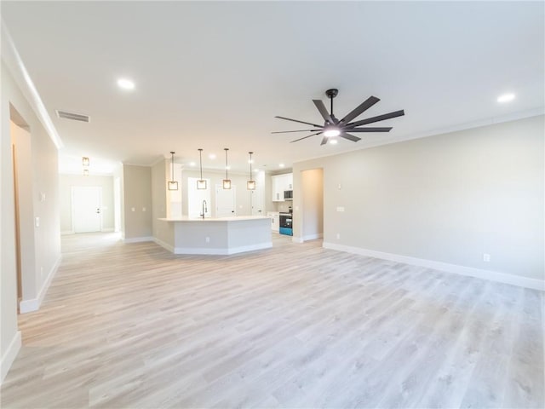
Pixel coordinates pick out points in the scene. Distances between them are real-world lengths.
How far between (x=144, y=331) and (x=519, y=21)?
431 cm

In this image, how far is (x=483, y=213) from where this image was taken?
398 centimetres

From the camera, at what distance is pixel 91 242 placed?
7.65 m

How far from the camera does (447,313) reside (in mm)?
2777

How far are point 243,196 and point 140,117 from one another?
21.8ft

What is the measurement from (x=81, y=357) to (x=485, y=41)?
4469mm

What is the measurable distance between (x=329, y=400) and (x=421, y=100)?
357 cm

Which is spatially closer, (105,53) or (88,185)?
(105,53)

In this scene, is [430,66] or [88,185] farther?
[88,185]

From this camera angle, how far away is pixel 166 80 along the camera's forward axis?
2498mm

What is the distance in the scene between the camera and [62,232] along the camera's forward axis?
9547 mm

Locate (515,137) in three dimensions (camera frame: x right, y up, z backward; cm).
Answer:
(390, 107, -366)

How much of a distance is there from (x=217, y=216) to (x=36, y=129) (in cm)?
630

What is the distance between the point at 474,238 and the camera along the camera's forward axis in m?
4.07

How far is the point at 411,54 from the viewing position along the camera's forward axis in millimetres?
2115

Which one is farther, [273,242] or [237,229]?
[273,242]

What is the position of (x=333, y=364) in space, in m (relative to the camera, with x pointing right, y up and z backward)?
(0.52, -1.36, -1.94)

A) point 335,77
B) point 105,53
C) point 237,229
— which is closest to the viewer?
point 105,53

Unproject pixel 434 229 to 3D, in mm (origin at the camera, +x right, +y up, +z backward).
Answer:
(3221, -499, -4531)

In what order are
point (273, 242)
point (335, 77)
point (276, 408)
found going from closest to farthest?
point (276, 408)
point (335, 77)
point (273, 242)

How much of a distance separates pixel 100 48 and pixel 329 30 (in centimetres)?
195

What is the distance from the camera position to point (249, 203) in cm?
1027

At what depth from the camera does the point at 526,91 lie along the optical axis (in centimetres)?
290
